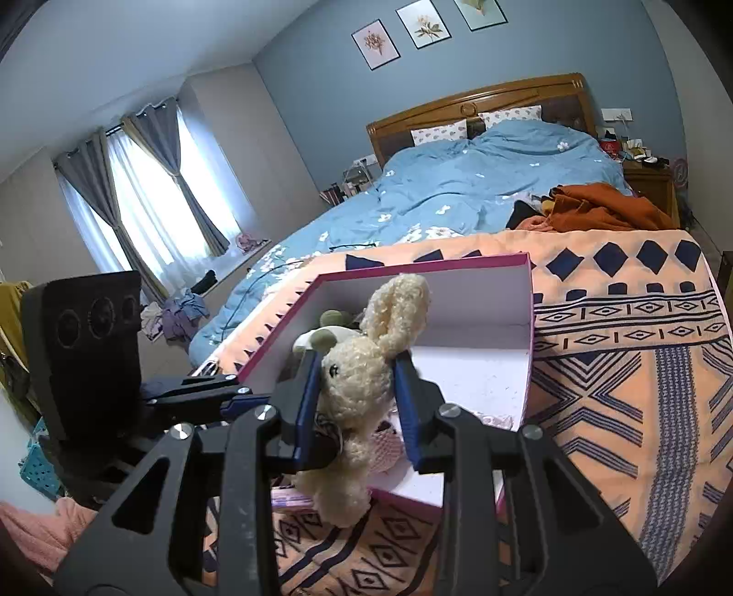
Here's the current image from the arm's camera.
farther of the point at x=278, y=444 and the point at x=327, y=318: the point at x=327, y=318
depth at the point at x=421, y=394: 3 inches
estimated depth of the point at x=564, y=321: 10 inches
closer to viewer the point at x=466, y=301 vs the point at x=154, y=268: the point at x=466, y=301
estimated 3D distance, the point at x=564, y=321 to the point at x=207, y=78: 121 inches
